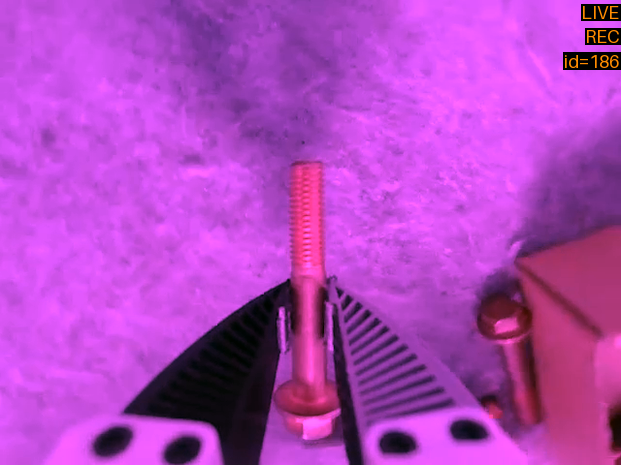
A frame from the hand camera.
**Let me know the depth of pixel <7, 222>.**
14.9 cm

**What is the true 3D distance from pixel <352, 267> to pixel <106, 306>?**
9.3 cm

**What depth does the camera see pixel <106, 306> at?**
16.3 cm

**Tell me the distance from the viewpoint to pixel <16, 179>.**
14.4 cm

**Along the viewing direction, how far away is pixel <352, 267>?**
16.9 cm

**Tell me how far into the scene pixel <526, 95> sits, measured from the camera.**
15.4 cm

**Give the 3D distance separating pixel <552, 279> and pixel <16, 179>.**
18.7 cm

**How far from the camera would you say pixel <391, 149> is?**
15.5 cm

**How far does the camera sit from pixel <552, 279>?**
15.7 cm

